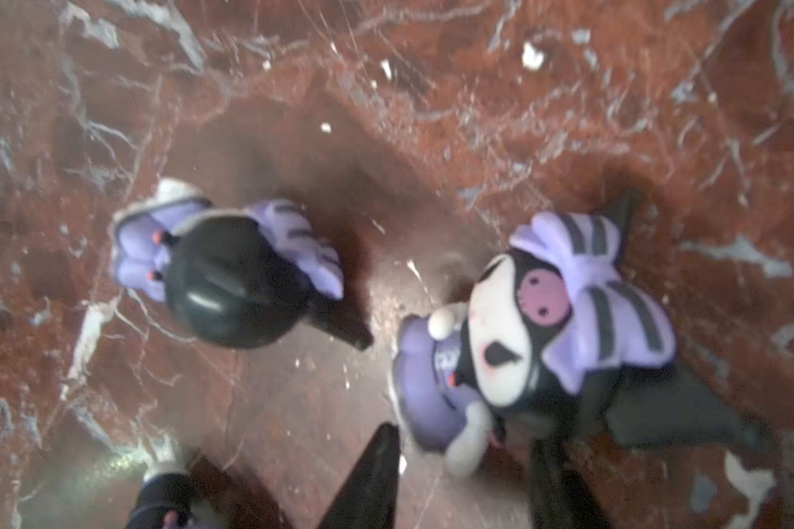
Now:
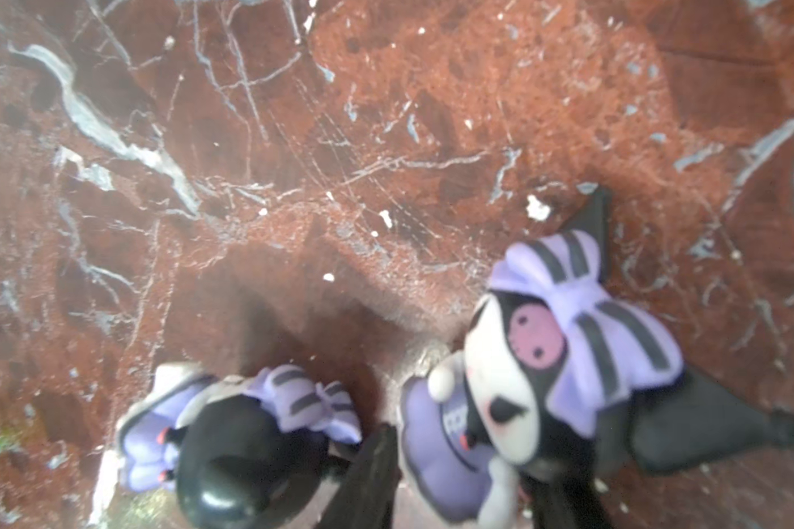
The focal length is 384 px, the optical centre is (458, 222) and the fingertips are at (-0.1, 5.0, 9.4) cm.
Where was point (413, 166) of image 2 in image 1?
[417, 18]
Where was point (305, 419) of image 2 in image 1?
[300, 246]
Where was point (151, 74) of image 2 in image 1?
out of view
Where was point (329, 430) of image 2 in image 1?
[315, 276]
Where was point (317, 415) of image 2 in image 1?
[309, 248]
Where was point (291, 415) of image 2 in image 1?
[288, 238]
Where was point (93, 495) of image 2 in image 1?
[75, 349]
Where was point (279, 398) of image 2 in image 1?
[278, 223]
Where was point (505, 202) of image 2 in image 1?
[502, 51]
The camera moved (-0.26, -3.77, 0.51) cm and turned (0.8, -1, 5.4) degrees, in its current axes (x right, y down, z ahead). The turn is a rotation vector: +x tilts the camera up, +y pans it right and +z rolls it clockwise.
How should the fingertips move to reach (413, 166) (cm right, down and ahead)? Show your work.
Same point in image 1: (417, 18)
Lens distortion: small
Corrected for the turn = (417, 18) rotated by (-0.8, 1, -5.4) degrees = (405, 30)
Shift in y = 30 - 166 = -136 px
Pixels from centre = 30 - 222 = -192 px
Depth = (focal length · move down - pixels from centre · move ahead) / shift = (384 · (-3.77) - (-192) · 0.51) / (-136) = (-1447.68 - (-97.92)) / (-136) = -1349.76 / (-136) = 9.9 cm
Right of the camera ≈ -1.2 cm
Down from the camera ≈ -1.3 cm
From the fingertips = (right, down, depth) - fingertips = (-1.2, -1.3, 9.9) - (-0.1, 5.0, 9.4) = (-1.1, -6.3, 0.5) cm
Between the fingers? no
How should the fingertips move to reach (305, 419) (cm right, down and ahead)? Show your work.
Same point in image 1: (300, 246)
Lens distortion: small
Corrected for the turn = (300, 246) rotated by (-0.8, 1, -5.4) degrees = (311, 266)
Shift in y = 266 - 419 = -153 px
Pixels from centre = 266 - 222 = 44 px
Depth = (focal length · move down - pixels from centre · move ahead) / shift = (384 · (-3.77) - 44 · 0.51) / (-153) = (-1447.68 - 22.44) / (-153) = -1470.12 / (-153) = 9.6 cm
Right of the camera ≈ -3.8 cm
Down from the camera ≈ 4.6 cm
From the fingertips = (right, down, depth) - fingertips = (-3.8, 4.6, 9.6) - (-0.1, 5.0, 9.4) = (-3.7, -0.4, 0.2) cm
Between the fingers? maybe
